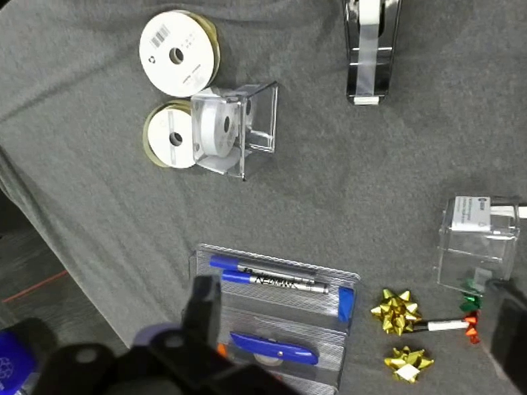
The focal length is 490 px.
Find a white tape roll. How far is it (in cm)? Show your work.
Position in the image: (170, 127)
Opposite edges: (168, 106), (172, 166)
Span in the image = sqrt((172 - 168)^2 + (166 - 106)^2) = 60 px
Actual span ≈ 8.3 cm
Distance from the camera = focal length * actual span / span in the image = 490 * 8.3 / 60 = 67.8 cm
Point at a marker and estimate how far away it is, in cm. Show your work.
Position in the image: (232, 276)
Opposite edges: (221, 274), (328, 289)
Span in the image = sqrt((328 - 221)^2 + (289 - 274)^2) = 108 px
Actual span ≈ 16.5 cm
Distance from the camera = focal length * actual span / span in the image = 490 * 16.5 / 108 = 74.9 cm
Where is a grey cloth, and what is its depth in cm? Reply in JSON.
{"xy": [42, 89], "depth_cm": 72.1}
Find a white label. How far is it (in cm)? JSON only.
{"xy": [469, 221], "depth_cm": 55.3}
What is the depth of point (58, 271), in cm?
202.3
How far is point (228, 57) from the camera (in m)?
0.619
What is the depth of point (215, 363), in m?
0.106
